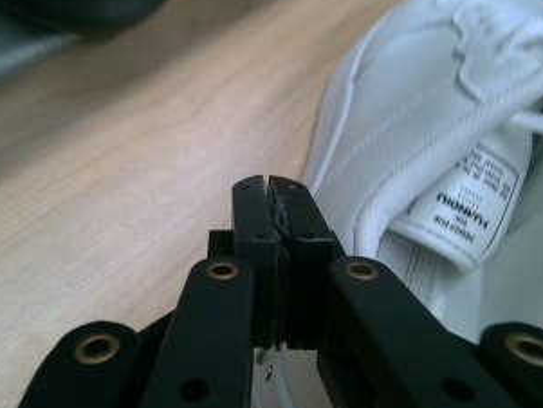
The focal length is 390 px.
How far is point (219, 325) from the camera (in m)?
0.061
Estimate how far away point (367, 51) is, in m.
0.187
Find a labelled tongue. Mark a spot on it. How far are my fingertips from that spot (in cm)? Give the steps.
Where the fingertips would meet: at (260, 230), depth ≈ 11.4 cm
Labelled tongue: at (453, 219), depth ≈ 13.0 cm
Forward = object depth − fingertip depth = 13.0 − 11.4 = 1.6 cm
Right of the fingertips ≈ 6.6 cm
Down from the fingertips ≈ -0.2 cm
Total distance = √(forward² + right² + down²) = √(1.6² + 6.6² + (-0.2)²) = 6.8 cm
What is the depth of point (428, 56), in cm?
16.4
